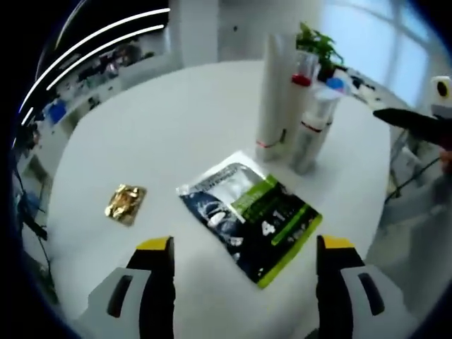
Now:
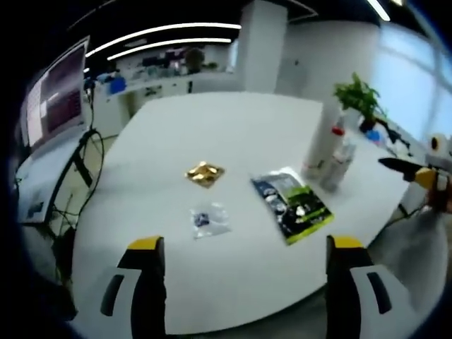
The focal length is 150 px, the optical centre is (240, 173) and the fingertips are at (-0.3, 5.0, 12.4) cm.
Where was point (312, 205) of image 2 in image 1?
[286, 210]
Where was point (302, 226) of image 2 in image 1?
[277, 252]
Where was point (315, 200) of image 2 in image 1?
[287, 196]
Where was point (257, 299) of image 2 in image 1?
out of view
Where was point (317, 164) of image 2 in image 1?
[278, 138]
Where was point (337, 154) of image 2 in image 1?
[310, 117]
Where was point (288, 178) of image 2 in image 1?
[238, 171]
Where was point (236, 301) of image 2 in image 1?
out of view
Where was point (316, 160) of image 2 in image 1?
[275, 135]
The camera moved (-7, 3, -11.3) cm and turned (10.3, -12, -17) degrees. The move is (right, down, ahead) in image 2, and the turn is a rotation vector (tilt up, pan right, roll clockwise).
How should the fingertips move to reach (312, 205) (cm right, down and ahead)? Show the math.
In image 1: (286, 210)
Lens distortion: small
With the camera's turn undone = (286, 210) rotated by (-10.3, 12, 17) degrees = (308, 264)
Parallax in y = 264 - 205 = 59 px
Pixels from centre = 264 - 173 = 91 px
Depth = (focal length · move down - pixels from centre · move ahead) / parallax = (150 · 3 - 91 · (-11.3)) / 59 = (450 - (-1028.3)) / 59 = 1478.3 / 59 = 25.1 cm
Right of the camera ≈ 13.4 cm
Down from the camera ≈ 5.9 cm
Offset = (right, down, depth) - fingertips = (13.4, 5.9, 25.1) - (-0.3, 5.0, 12.4) = (13.7, 0.9, 12.7) cm
If I closed now, would that point be between the fingertips? no
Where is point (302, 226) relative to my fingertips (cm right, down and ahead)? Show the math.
In image 1: (277, 252)
Lens distortion: large, but it mostly cancels out here
With the camera's turn undone = (277, 252) rotated by (-10.3, 12, 17) degrees = (285, 312)
Parallax in y = 312 - 226 = 86 px
Pixels from centre = 312 - 173 = 139 px
Depth = (focal length · move down - pixels from centre · move ahead) / parallax = (150 · 3 - 139 · (-11.3)) / 86 = (450 - (-1570.7)) / 86 = 2020.7 / 86 = 23.5 cm
Right of the camera ≈ 10.9 cm
Down from the camera ≈ 9.2 cm
Offset = (right, down, depth) - fingertips = (10.9, 9.2, 23.5) - (-0.3, 5.0, 12.4) = (11.2, 4.2, 11.1) cm
If I closed now, would that point be between the fingertips? no
